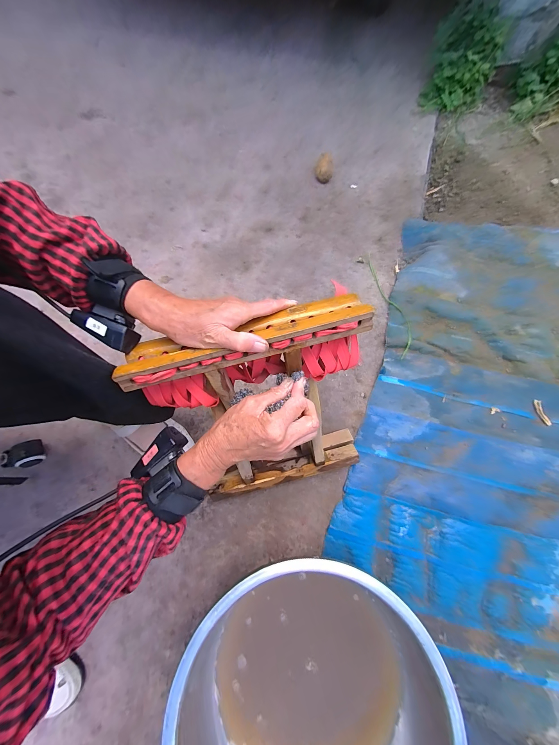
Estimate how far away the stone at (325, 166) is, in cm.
75.4
